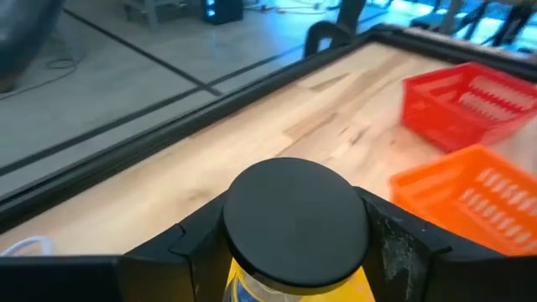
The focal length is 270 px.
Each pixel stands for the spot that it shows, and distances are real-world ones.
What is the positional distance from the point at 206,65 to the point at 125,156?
2.494 meters

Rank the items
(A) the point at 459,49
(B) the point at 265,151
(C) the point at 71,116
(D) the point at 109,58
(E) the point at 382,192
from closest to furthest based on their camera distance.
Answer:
(E) the point at 382,192
(B) the point at 265,151
(A) the point at 459,49
(C) the point at 71,116
(D) the point at 109,58

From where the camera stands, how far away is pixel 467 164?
0.237 meters

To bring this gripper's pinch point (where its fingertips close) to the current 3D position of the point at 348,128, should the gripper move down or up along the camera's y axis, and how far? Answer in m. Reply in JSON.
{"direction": "up", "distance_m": 0.051}

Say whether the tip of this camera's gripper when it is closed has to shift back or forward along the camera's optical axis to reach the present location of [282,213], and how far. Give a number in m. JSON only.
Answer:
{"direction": "back", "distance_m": 0.028}

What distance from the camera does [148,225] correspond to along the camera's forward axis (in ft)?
0.738

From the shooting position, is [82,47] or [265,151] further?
[82,47]

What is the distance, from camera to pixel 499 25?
238.3 centimetres

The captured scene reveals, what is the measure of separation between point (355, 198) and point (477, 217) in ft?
0.716

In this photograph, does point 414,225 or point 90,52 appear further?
point 90,52

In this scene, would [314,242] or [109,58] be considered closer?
[314,242]

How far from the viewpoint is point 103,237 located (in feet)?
0.701

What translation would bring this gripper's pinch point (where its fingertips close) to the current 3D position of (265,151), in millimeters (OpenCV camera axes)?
(-16, -22, 196)

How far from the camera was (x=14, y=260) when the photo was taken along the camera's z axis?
34mm

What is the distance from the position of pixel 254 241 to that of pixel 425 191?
21.2 cm

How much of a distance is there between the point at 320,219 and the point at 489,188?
0.223 meters

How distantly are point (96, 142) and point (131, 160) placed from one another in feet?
5.503

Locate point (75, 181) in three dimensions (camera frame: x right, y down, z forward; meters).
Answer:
(-0.174, 0.025, 0.241)

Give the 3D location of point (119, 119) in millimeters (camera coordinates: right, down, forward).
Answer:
(-1040, -235, 1852)

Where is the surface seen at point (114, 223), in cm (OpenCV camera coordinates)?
(-13.0, 5.7, 22.5)

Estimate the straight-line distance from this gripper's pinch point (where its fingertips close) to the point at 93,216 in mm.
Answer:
202

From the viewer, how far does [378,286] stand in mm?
82

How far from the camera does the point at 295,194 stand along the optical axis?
0.087m

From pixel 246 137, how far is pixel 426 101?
21.3 centimetres

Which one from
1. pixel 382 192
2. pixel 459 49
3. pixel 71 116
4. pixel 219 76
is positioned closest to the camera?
pixel 382 192

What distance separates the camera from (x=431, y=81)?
36.1cm

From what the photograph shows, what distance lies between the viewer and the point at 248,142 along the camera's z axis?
0.315 metres
